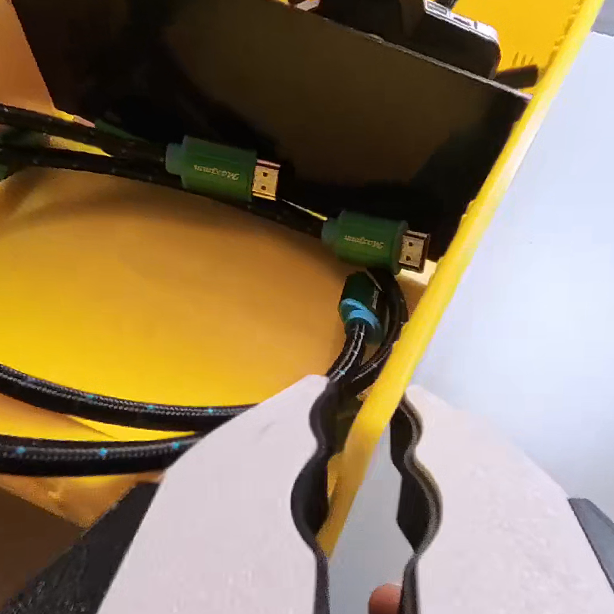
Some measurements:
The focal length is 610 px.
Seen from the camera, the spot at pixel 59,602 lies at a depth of 7.3 cm.
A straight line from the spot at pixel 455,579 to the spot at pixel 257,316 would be 16.6 cm long.
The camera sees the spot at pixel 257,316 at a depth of 23.2 cm.
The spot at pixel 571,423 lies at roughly 21.2 cm from the camera.
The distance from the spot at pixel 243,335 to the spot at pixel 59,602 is 15.6 cm.
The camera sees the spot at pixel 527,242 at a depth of 27.1 cm.
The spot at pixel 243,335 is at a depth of 22.6 cm.
